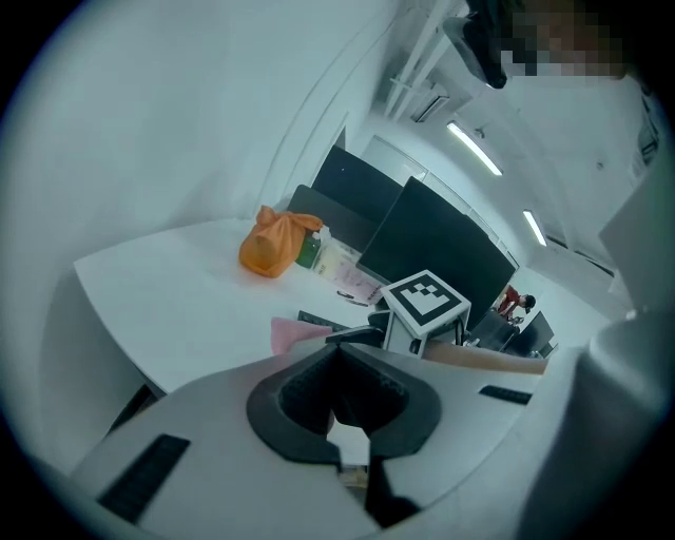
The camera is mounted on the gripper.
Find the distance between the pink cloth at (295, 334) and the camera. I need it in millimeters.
About 186 mm.
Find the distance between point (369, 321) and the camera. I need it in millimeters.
About 144 mm.
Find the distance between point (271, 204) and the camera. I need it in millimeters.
About 967 mm.
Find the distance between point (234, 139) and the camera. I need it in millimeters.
About 403 mm.
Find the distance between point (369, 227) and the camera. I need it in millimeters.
About 589 mm.
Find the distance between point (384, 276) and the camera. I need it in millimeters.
About 498 mm.
